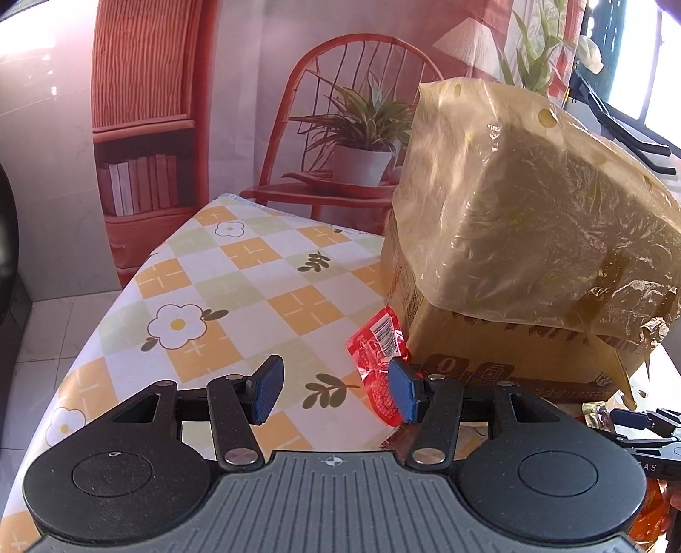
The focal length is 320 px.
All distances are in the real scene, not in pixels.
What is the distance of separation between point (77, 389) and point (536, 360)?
37.3cm

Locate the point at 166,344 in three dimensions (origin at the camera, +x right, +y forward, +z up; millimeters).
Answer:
(-144, 242, -48)

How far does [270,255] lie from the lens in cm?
36.7

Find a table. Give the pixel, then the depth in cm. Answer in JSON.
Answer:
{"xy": [221, 298], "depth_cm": 29.7}

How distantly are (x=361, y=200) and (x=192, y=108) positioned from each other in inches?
16.04

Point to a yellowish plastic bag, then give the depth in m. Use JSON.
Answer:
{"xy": [532, 204], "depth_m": 0.142}

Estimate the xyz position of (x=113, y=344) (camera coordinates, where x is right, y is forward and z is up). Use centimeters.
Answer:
(-19.4, 22.7, -5.0)

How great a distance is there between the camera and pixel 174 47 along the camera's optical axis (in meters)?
0.333

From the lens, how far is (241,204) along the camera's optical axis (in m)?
0.466

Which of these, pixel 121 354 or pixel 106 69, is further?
pixel 106 69

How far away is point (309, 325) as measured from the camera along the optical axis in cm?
29.2

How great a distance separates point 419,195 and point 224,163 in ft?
1.317

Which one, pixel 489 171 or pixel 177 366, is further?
pixel 177 366

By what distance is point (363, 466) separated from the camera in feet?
0.189

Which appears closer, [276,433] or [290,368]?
[276,433]

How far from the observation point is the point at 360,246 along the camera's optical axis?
0.420 metres

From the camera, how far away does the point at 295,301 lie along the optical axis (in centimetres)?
31.2

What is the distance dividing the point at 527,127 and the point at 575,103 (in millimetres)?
1596

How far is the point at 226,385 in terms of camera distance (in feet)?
0.303

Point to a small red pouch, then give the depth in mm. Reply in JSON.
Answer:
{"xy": [379, 362], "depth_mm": 232}
